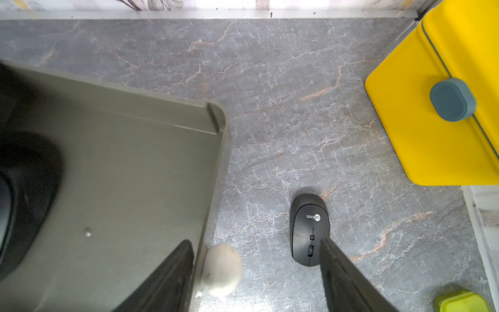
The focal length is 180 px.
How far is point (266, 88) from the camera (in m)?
0.337
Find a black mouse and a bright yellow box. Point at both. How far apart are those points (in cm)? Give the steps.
Black mouse: at (309, 217), depth ≈ 25.8 cm
Bright yellow box: at (446, 152), depth ≈ 24.3 cm
Gap across the image ≈ 20.5 cm
Depth gap = 25.8 − 24.3 = 1.5 cm
Distance = √(gap across the image² + depth gap²) = √(20.5² + 1.5²) = 20.6 cm
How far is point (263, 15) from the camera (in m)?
0.388
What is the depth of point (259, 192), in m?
0.294
